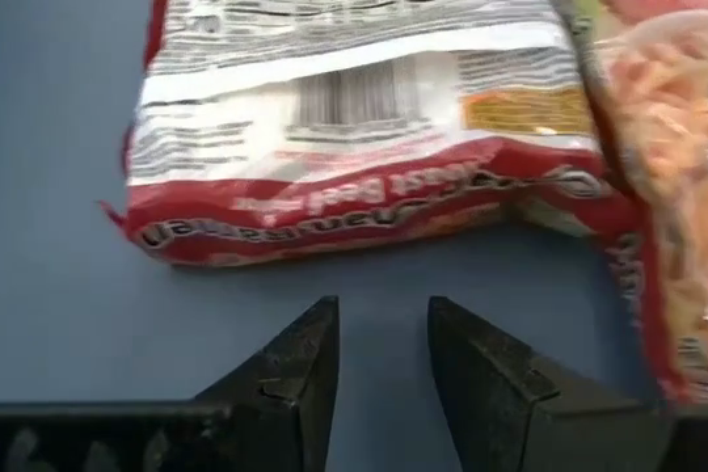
My fingers need to get to the face-down red packet seen at (355, 131). Left or right, up or down, forward or back, by how much each?
0.8 cm to the left, 4.5 cm up and 0.2 cm forward to get there.
